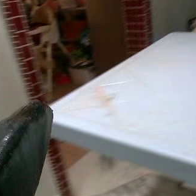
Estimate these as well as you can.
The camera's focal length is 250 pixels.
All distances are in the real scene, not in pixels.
<question>Estimate the distance that separates the point at 159,106 and the point at 67,121. Round it. Answer in a sentence.</question>
<answer>The Euclidean distance from the point at 159,106 to the point at 67,121 measures 18 cm.</answer>
<question>what's the real distance the point at 92,144 to the point at 10,79
Round it. Answer in a sentence.</question>
<answer>The point at 92,144 and the point at 10,79 are 59 cm apart.</answer>
<question>Depth-wise, which is further back, the point at 29,167 or the point at 159,106? Answer in a sentence.</question>
<answer>Between the point at 159,106 and the point at 29,167, the one that lies farther from the camera is the point at 159,106.</answer>
<question>Range to the point at 8,122? Round it. Tell me briefly.</question>
<answer>The point at 8,122 sits 8 cm from the camera.</answer>
